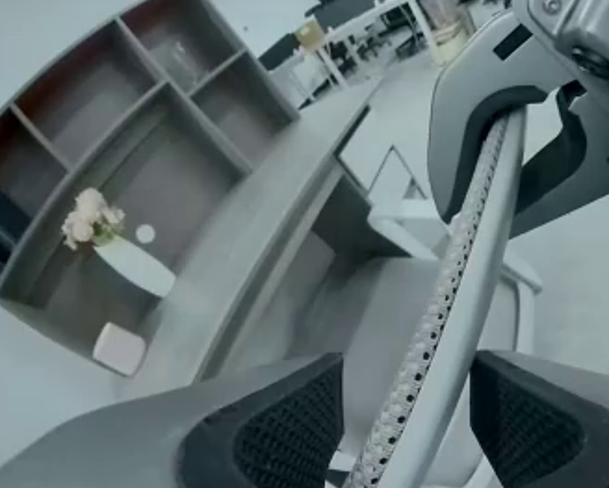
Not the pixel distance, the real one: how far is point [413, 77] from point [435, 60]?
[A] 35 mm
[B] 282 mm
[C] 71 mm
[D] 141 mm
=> [B]
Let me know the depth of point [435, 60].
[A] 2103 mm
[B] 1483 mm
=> [A]
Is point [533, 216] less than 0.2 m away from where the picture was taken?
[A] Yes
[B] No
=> [A]
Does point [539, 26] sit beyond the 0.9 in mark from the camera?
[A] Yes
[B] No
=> [A]
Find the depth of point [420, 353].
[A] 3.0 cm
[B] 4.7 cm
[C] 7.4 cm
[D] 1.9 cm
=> [C]
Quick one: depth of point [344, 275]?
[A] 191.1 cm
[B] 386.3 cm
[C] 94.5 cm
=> [C]
